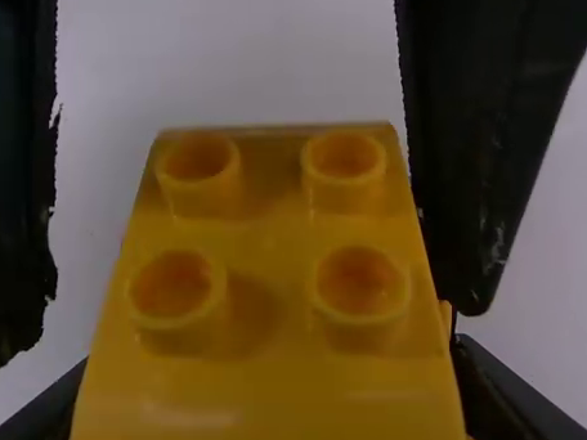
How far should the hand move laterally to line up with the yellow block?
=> 0.002 meters to the left
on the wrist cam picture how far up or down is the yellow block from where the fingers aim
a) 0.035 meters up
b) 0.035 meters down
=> a
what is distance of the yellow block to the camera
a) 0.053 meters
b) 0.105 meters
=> a
